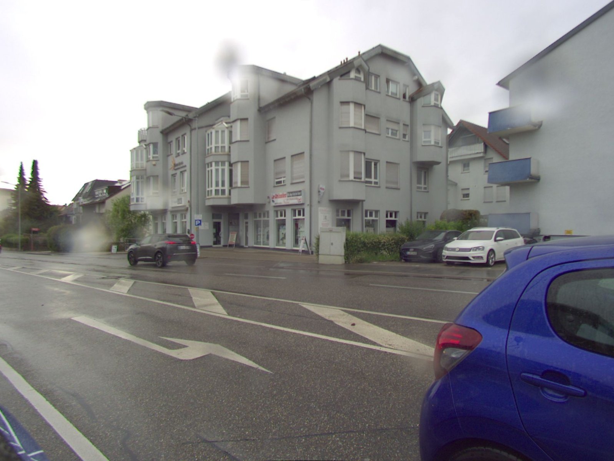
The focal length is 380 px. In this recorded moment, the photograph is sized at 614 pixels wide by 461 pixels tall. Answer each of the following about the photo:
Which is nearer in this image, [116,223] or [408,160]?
[408,160]

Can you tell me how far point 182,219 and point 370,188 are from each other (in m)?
15.3

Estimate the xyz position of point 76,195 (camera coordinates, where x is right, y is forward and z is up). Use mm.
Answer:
(-46910, 78137, 6848)

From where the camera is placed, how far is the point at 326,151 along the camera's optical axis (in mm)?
22579

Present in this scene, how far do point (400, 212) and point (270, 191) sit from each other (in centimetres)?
911

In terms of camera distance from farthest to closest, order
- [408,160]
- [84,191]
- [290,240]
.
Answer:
[84,191] > [408,160] > [290,240]

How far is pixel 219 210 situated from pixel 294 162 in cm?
899

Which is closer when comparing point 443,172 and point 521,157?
point 521,157

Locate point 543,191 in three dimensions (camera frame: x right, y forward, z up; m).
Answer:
(11.94, 19.34, 1.94)

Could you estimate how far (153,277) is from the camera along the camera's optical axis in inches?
529

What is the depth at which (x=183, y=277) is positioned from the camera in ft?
43.7

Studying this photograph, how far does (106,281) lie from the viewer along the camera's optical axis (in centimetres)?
1257

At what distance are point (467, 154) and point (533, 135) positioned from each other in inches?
781

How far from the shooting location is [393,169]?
26.3 metres

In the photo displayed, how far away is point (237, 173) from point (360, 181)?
8.52 meters

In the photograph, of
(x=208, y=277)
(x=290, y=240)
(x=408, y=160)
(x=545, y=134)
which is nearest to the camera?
(x=208, y=277)

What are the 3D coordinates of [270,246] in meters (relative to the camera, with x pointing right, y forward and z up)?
(-2.45, 25.63, -1.01)

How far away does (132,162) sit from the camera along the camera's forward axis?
34.8 metres

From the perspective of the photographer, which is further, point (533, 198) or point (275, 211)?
point (275, 211)

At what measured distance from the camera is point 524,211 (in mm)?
20001

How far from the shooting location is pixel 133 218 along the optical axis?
40076mm

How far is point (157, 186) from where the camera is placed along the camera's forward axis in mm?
33188

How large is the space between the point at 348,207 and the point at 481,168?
843 inches
